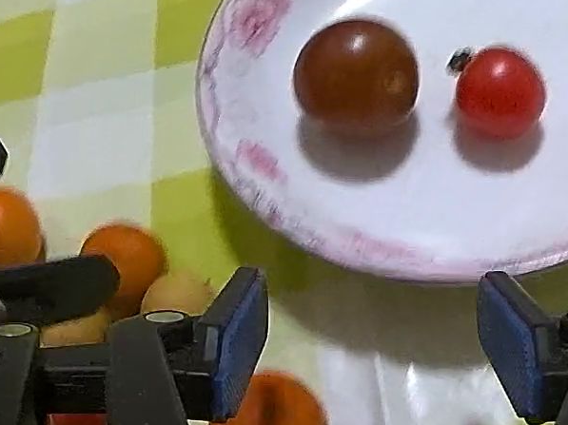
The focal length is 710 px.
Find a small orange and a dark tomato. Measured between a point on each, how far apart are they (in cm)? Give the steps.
Small orange: pixel (2, 232), depth ~ 22.0 cm
Dark tomato: pixel (357, 68), depth ~ 21.9 cm
Offset across the image ~ 13.7 cm
Depth offset = 22.0 - 21.9 = 0.1 cm
Total distance = sqrt(offset across the image**2 + depth offset**2) = sqrt(13.7**2 + 0.1**2) = 13.7 cm
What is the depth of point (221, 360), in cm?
9.7
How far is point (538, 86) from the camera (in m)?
0.223
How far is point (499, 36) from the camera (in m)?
0.266
